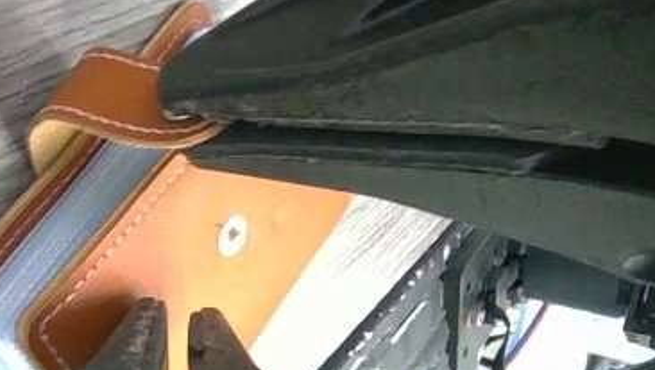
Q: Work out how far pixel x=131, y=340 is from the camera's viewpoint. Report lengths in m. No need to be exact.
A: Maybe 0.11 m.
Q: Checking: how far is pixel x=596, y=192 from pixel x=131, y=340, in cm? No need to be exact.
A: Looks like 7 cm.
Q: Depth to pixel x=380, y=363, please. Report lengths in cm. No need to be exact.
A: It's about 34 cm away.
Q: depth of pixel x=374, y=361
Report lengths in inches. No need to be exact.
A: Roughly 13 in.
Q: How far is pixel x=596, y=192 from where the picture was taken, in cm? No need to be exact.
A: 9 cm or so.
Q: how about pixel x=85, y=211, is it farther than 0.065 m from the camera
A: Yes.
